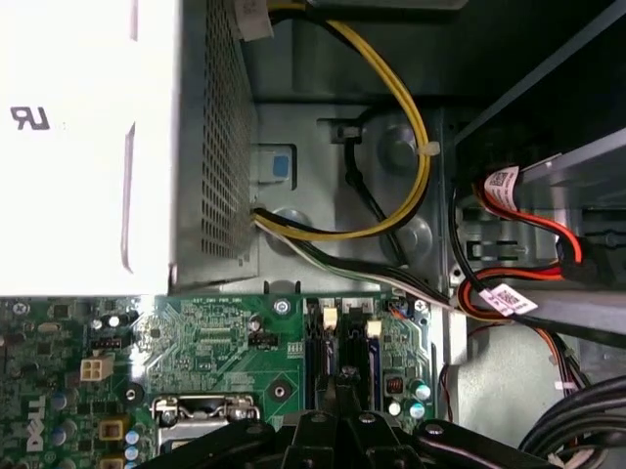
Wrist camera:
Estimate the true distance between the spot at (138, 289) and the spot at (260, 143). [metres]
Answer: 0.170 metres
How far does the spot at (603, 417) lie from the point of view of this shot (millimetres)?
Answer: 145 millimetres
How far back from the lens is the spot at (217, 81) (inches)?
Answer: 3.9 inches
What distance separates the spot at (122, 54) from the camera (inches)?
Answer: 2.5 inches
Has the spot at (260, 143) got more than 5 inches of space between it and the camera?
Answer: yes
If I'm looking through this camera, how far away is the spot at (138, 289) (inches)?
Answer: 2.4 inches
